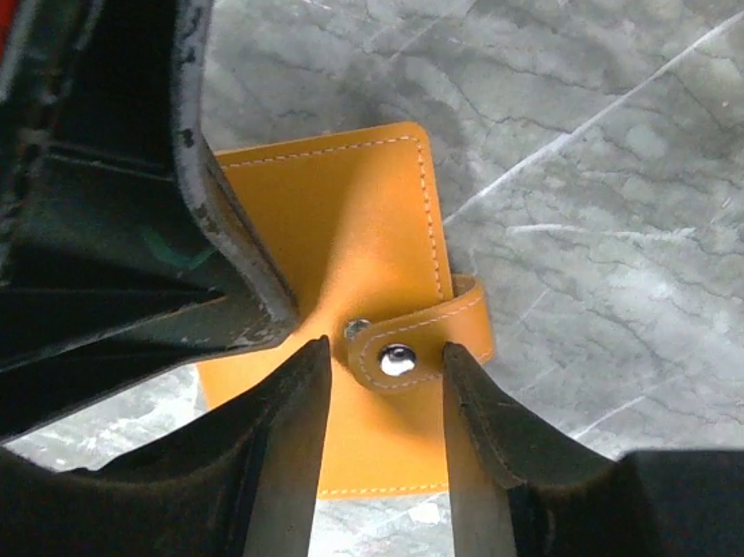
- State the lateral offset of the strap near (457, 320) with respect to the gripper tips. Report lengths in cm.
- 1.8 centimeters to the right
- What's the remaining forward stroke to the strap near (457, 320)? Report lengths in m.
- 0.006 meters
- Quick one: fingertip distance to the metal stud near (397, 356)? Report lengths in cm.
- 0.4 centimeters
